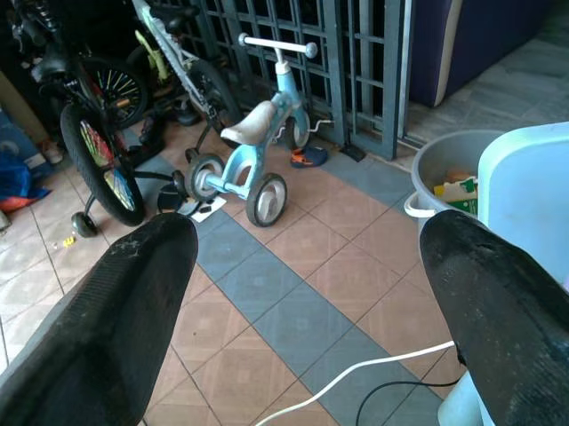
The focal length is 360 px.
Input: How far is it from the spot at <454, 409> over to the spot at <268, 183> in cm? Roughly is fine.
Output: Around 74 centimeters.
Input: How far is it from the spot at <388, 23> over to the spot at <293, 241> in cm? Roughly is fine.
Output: Around 68 centimeters.
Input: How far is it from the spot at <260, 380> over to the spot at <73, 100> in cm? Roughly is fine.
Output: Around 107 centimeters.
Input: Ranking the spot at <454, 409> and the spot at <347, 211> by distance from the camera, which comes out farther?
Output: I'd go with the spot at <347, 211>.
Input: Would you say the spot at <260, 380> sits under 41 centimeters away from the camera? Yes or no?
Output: no
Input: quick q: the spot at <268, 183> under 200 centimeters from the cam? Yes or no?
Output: yes
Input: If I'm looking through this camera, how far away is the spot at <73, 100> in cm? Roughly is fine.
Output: Estimated at 121 centimeters.
